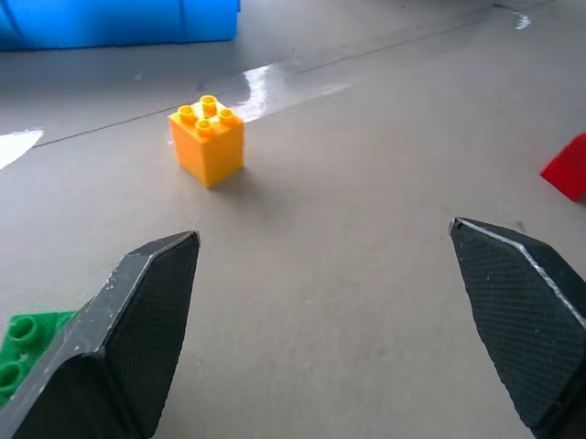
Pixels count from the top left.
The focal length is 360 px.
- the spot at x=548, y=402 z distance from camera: 6.4 centimetres
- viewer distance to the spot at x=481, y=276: 8.8 centimetres
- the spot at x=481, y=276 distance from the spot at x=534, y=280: 2.0 centimetres
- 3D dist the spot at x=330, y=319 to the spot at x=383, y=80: 22.9 centimetres
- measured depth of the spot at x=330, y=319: 17.4 centimetres
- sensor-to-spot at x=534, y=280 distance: 6.8 centimetres
